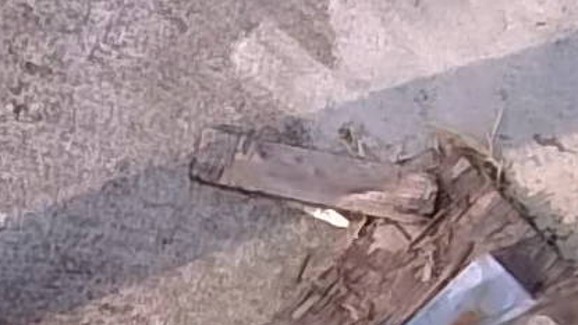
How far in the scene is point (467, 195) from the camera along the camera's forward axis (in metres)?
0.909

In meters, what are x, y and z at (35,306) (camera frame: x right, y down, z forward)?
(-0.265, 0.150, 0.926)

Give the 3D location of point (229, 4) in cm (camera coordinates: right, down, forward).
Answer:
(-6.8, -17.8, 99.7)

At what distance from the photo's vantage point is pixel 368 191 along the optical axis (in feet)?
2.985

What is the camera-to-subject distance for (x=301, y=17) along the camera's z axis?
989mm

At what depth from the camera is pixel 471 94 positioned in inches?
37.41

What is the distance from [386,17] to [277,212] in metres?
0.252

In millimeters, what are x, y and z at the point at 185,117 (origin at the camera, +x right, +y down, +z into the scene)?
(-113, -49, 966)

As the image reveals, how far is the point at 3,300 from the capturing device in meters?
0.929

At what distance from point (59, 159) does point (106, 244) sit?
0.110 m

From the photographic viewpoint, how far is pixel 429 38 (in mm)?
971

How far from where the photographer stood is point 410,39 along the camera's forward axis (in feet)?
3.188

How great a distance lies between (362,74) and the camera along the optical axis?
0.965 metres

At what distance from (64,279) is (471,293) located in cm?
42.3

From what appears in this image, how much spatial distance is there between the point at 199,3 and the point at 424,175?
1.056 ft

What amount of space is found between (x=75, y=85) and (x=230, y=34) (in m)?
0.181

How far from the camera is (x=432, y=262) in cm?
89.5
